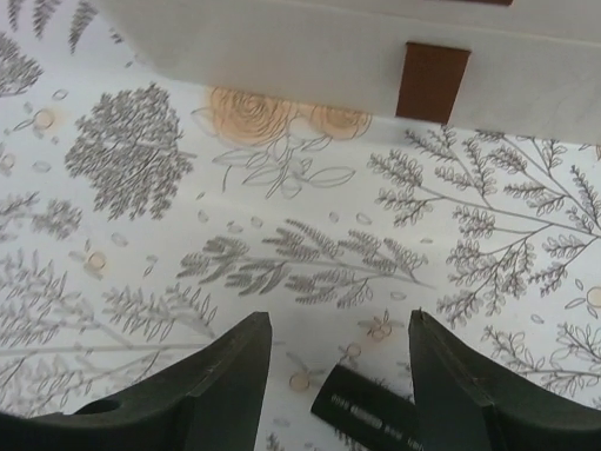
what is distance of the bottom drawer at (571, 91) to the camera
A: 29 mm B: 90 mm C: 51 mm D: 159 mm
D
Horizontal alignment with the bottom drawer requires moving which way, left or right?
A: left B: right
B
